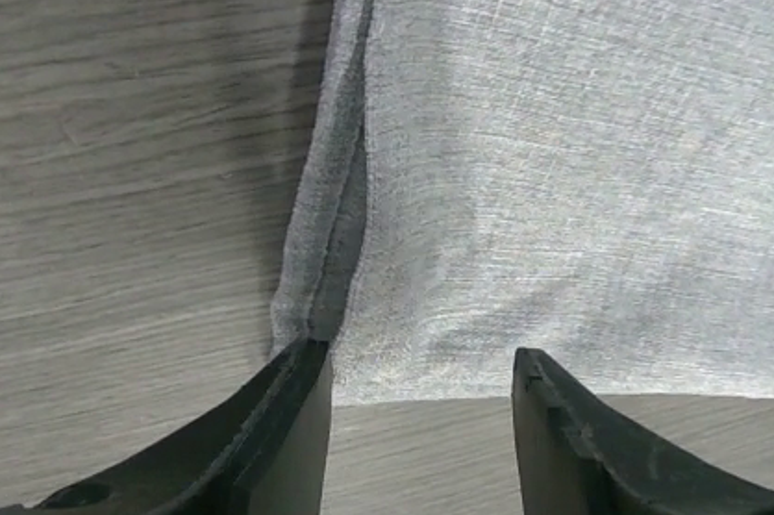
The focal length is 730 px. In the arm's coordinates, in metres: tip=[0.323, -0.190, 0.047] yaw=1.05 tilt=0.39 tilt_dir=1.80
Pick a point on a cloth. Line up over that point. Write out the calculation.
Cloth: pixel (695, 65)
Where the gripper would land: (388, 281)
Error right in the image: about 0.074 m
Error up in the image: about 0.042 m
Image right, in the arm's axes = (cos(yaw), sin(yaw)) = (cos(1.05), sin(1.05)) = (0.498, 0.867)
Image up, in the arm's axes = (-sin(yaw), cos(yaw)) = (-0.867, 0.498)
Move = error right * image right + error up * image up = 0.074 * (0.498, 0.867) + 0.042 * (-0.867, 0.498) = (0.000, 0.085) m
New position = tip + move = (0.323, -0.190) + (0.000, 0.085) = (0.323, -0.105) m
Distance to move = sqrt(0.000^2 + 0.085^2) = 0.085 m
Lined up already (within 0.02 m)? 0.085 >= 0.02, so no
